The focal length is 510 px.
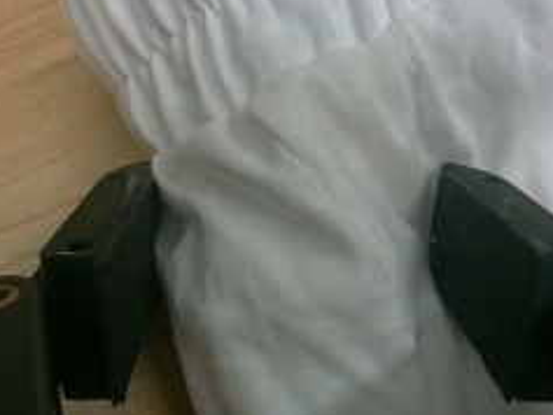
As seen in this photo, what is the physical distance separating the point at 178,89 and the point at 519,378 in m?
0.077

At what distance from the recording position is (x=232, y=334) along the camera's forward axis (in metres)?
0.083

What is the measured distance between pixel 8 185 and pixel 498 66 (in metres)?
0.108

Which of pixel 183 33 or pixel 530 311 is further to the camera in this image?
pixel 183 33

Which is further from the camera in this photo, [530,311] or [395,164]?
[395,164]

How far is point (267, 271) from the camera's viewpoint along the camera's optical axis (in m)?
0.086

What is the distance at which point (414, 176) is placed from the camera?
0.099 meters

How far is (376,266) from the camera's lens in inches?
3.47

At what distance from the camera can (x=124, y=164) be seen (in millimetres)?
97

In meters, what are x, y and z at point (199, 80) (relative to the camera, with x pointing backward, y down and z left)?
(-0.100, -0.025, 0.015)

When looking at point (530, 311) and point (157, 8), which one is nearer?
point (530, 311)

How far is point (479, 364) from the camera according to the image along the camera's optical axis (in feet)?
0.276

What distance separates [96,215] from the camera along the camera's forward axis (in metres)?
0.077

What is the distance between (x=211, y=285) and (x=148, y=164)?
27 millimetres

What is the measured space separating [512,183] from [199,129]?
0.061 meters

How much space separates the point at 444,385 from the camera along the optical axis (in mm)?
83

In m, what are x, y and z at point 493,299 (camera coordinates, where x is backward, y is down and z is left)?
(-0.080, 0.014, -0.033)

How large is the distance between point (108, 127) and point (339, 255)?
0.193 ft

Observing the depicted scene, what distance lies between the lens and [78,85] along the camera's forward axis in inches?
4.76

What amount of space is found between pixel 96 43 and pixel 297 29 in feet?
0.143

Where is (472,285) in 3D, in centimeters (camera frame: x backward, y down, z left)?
(-8.5, 1.3, -3.2)
